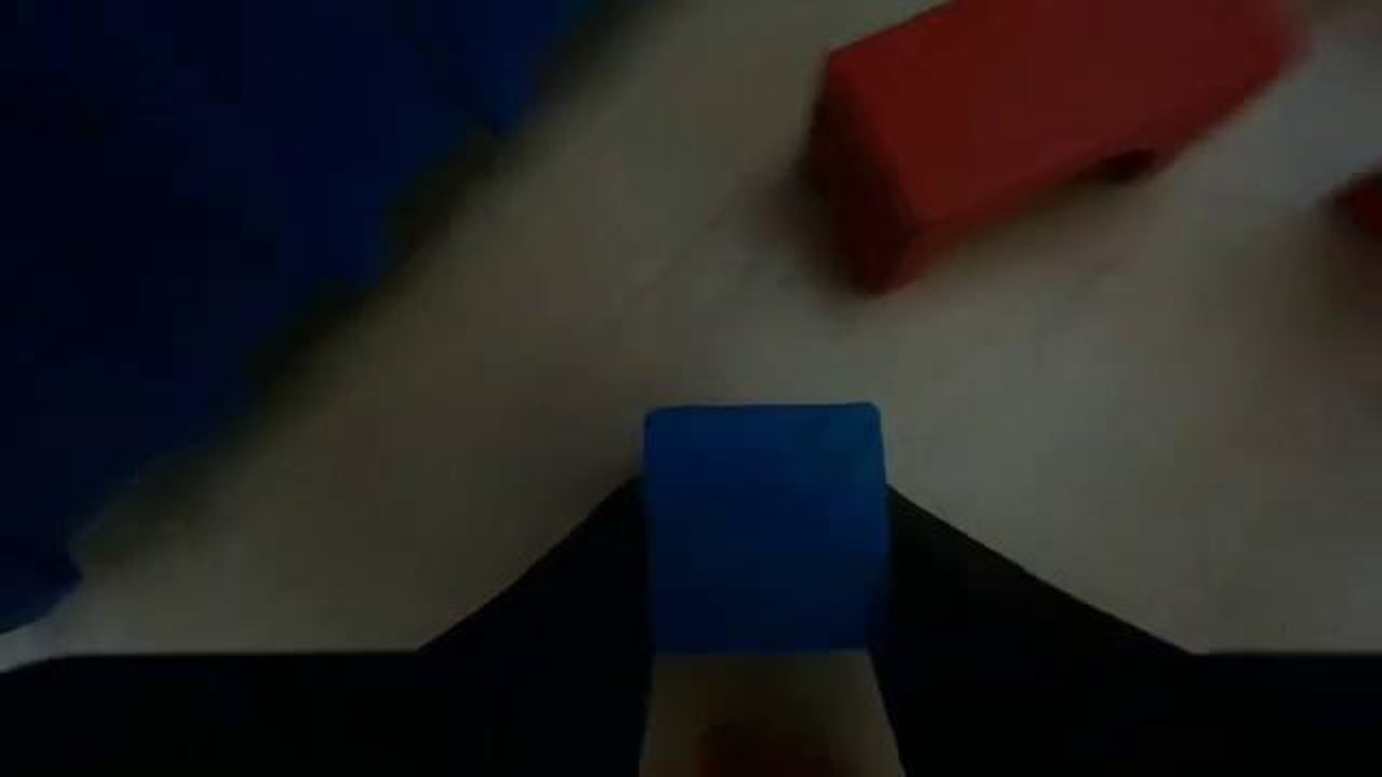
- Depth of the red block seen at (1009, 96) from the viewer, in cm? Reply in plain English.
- Seen from the camera, the red block seen at (1009, 96) lies at a depth of 9.8 cm.
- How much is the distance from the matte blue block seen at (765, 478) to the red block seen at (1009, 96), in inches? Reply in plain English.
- The red block seen at (1009, 96) lies at a distance from the matte blue block seen at (765, 478) of about 2.5 in.
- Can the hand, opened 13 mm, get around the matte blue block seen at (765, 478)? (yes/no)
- no
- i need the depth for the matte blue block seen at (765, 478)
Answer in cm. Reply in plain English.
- In this image, the depth of the matte blue block seen at (765, 478) is roughly 8.4 cm.
